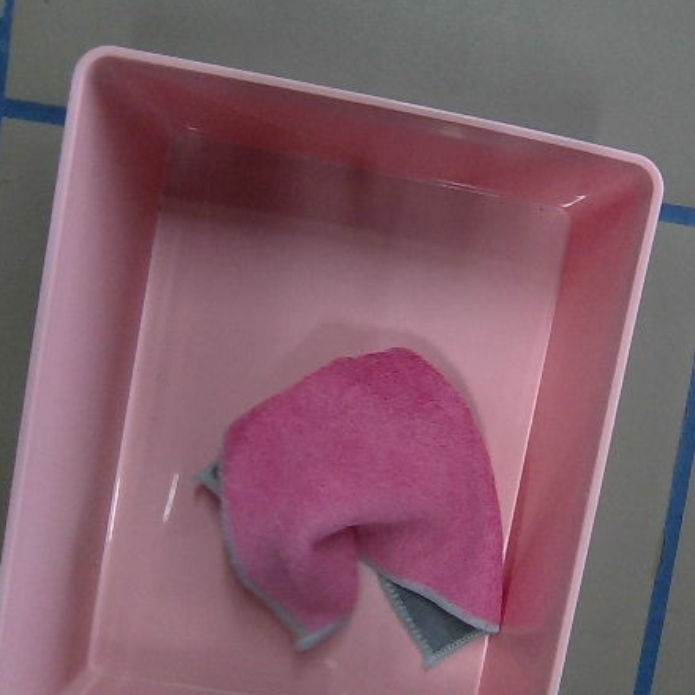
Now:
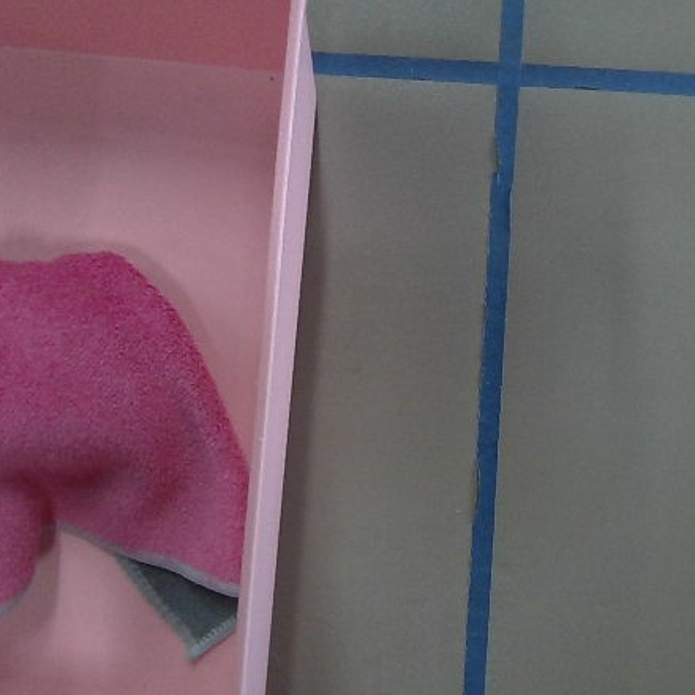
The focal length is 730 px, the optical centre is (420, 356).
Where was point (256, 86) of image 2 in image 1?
[526, 214]
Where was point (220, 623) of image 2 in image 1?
[453, 641]
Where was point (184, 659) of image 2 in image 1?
[420, 666]
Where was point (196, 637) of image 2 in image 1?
[433, 650]
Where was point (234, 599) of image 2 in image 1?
[465, 622]
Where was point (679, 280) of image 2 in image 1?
out of view
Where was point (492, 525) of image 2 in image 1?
[670, 579]
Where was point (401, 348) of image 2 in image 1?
[616, 435]
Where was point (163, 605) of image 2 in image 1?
[408, 622]
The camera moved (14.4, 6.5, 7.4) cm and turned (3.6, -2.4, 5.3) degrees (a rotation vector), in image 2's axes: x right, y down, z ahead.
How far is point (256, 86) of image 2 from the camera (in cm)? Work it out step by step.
Match in image 1: (526, 214)
Lens distortion: small
Corrected for the turn = (526, 214) rotated by (-3.6, 2.4, -5.3) degrees = (545, 250)
Shift in x = 545 - 256 = 289 px
Pixels from centre = 545 - 420 = 125 px
Depth = (focal length × move right - pixels from centre × move ahead) / shift = (730 × 14.4 - 125 × 7.4) / 289 = (10512 - 925) / 289 = 9587 / 289 = 33.2 cm
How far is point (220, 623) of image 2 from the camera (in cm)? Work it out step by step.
Match in image 1: (453, 641)
Lens distortion: small
Corrected for the turn = (453, 641) rotated by (-3.6, 2.4, -5.3) degrees = (514, 690)
Shift in x = 514 - 220 = 294 px
Pixels from centre = 514 - 420 = 94 px
Depth = (focal length × move right - pixels from centre × move ahead) / shift = (730 × 14.4 - 94 × 7.4) / 294 = (10512 - 695.6) / 294 = 9816.4 / 294 = 33.4 cm
